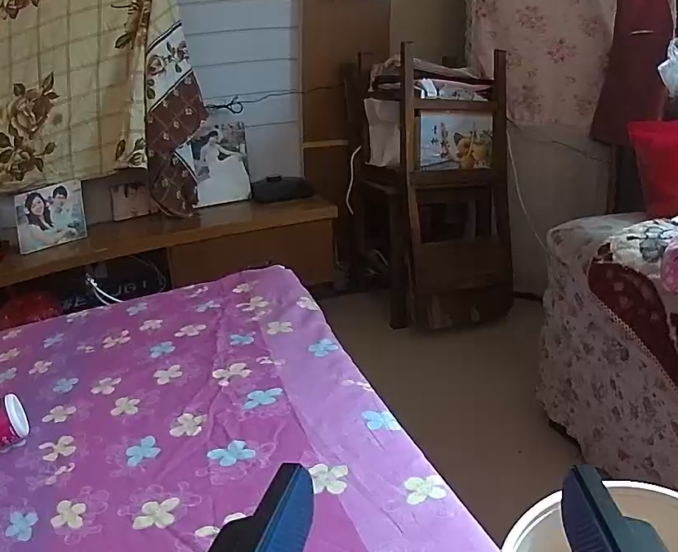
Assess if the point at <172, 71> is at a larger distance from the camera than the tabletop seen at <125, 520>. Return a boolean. True
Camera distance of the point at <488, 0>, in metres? 1.54 metres
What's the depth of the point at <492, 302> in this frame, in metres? 1.60 metres
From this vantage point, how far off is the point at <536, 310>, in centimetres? 168 centimetres
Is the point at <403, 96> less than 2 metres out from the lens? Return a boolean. True
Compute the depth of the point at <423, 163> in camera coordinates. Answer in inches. 59 inches
